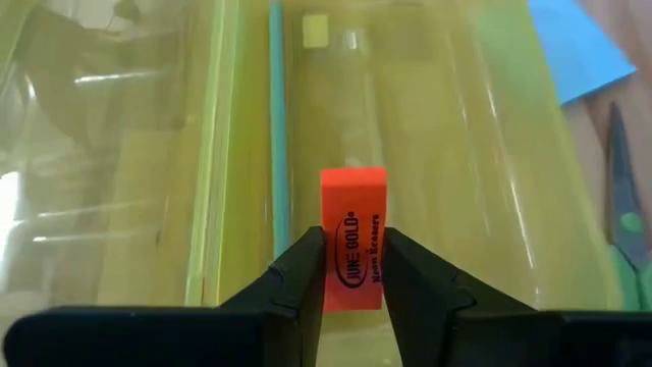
- Out of pixel <598, 86> and the orange eraser at <354, 237>, which one is the farther away?
- pixel <598, 86>
- What depth does the camera see pixel <261, 193> at?
- 16.1 centimetres
- In the actual world, the orange eraser at <354, 237> is how far from pixel <575, 222>?
- 13.8 centimetres
- Pixel <572, 118> or pixel <467, 219>, which one's closer?
- pixel <467, 219>
